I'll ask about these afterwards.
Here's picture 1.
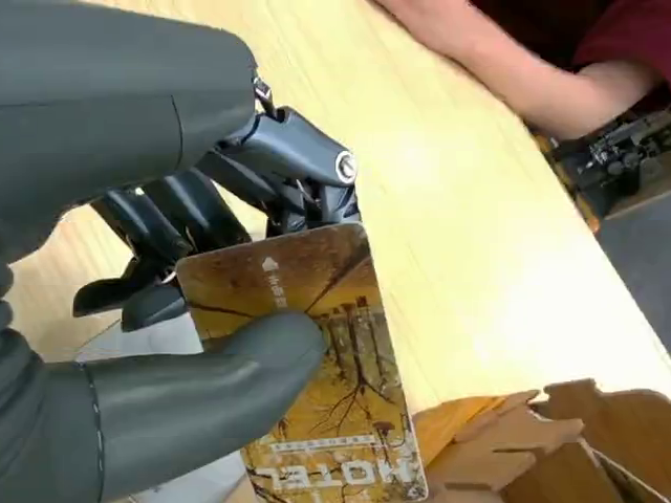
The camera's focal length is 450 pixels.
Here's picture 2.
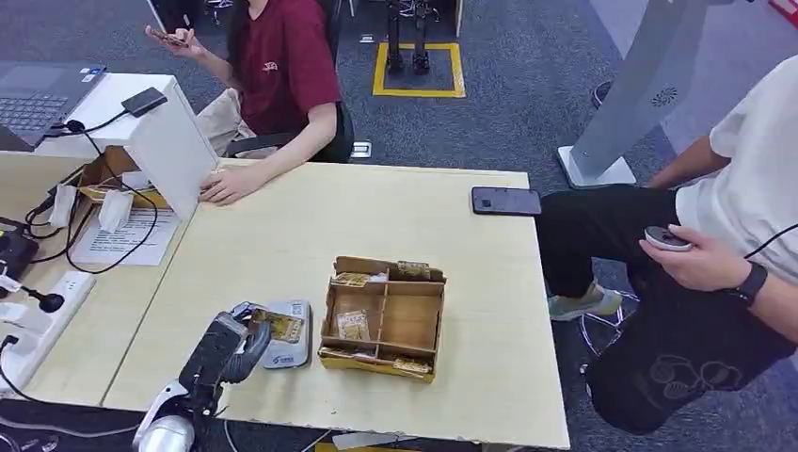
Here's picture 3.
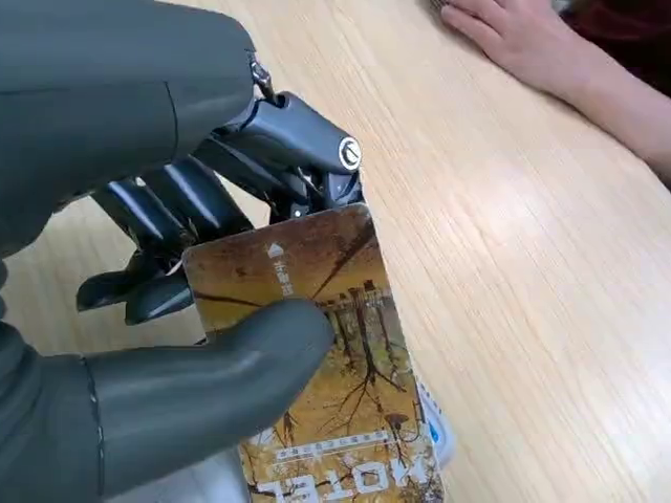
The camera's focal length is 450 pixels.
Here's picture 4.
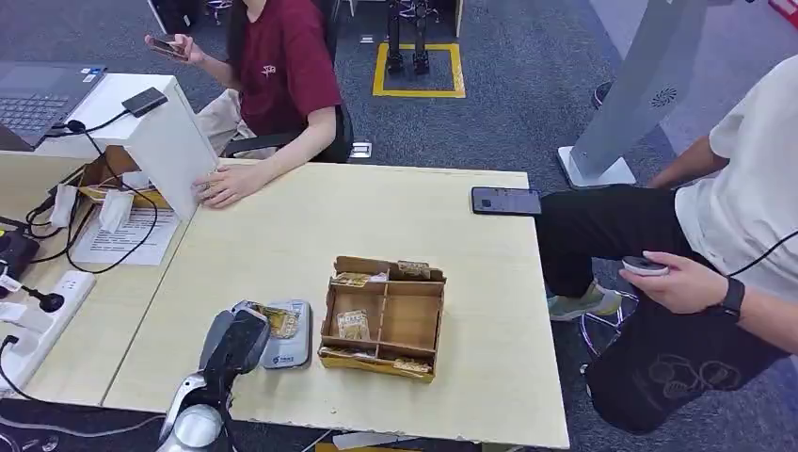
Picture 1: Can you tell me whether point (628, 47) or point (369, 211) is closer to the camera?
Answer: Point (369, 211).
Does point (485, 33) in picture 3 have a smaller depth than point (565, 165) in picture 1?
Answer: Yes.
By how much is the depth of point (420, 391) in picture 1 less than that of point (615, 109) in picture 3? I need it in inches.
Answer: 6.2 inches.
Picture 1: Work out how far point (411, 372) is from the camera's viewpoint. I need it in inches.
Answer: About 11.2 inches.
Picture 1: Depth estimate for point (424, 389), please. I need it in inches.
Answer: About 11.2 inches.
